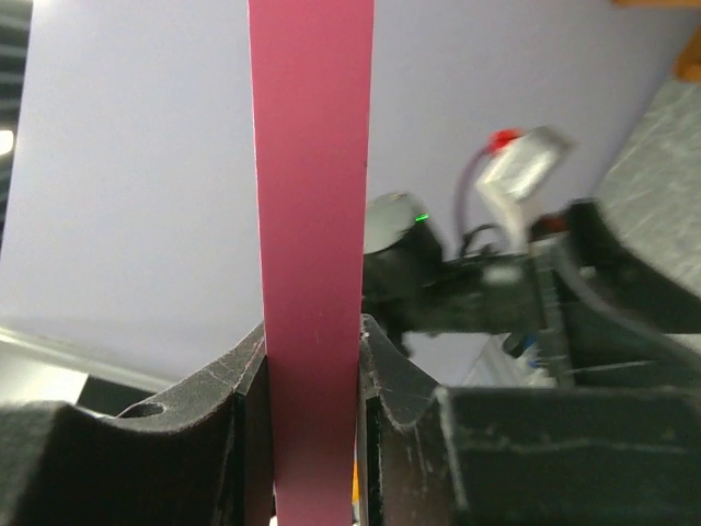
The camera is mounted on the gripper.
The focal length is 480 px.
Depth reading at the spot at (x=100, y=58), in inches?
Approx. 26.1 in

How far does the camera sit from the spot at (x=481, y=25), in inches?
Approx. 26.2 in

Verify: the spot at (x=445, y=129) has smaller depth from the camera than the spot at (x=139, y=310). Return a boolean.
True

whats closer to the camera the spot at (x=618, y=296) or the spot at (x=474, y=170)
The spot at (x=618, y=296)

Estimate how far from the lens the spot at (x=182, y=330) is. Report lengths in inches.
Approx. 33.9 in

